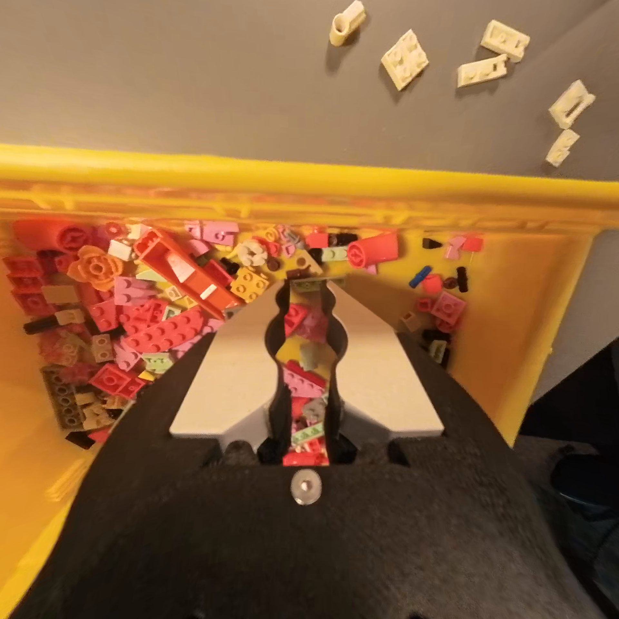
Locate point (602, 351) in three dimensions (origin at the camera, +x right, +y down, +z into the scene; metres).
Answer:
(0.330, 0.048, 0.292)

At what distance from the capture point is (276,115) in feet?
0.43

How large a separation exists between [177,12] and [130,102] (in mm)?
43

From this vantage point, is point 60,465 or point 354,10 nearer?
point 354,10

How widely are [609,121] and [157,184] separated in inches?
9.11

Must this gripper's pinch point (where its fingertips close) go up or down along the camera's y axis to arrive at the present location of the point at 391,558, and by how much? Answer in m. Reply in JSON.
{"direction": "down", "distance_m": 0.055}

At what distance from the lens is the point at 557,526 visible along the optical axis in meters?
1.37

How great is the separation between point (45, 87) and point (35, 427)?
18.1 centimetres

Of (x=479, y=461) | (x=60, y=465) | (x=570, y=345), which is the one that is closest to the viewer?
(x=479, y=461)

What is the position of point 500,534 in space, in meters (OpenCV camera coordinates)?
(0.033, 0.038, 0.044)

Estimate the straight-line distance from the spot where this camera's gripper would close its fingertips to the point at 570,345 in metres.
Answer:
0.20

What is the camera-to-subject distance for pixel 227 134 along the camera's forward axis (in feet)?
0.43

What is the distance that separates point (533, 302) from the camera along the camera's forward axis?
13.0cm

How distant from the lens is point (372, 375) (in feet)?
0.26

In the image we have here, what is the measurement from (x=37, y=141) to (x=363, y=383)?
18.7 centimetres

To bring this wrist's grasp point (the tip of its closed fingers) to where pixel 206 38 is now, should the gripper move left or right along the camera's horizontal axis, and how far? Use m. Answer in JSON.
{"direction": "left", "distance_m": 0.048}

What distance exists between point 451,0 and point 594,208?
0.432 ft

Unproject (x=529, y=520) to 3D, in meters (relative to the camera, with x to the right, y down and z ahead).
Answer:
(0.042, 0.040, 0.049)

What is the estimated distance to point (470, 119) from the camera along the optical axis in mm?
139

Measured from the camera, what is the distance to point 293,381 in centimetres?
17.6

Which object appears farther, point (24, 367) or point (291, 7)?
point (24, 367)

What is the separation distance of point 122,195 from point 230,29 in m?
0.11

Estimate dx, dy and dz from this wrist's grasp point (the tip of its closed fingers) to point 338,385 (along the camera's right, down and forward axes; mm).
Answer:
(8, 37, -78)

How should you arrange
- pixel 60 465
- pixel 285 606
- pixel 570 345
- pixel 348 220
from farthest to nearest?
pixel 570 345 → pixel 60 465 → pixel 348 220 → pixel 285 606

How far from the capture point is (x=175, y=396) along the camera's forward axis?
7.2 centimetres

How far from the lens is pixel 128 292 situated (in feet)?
0.47

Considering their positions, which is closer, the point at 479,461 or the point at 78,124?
the point at 479,461
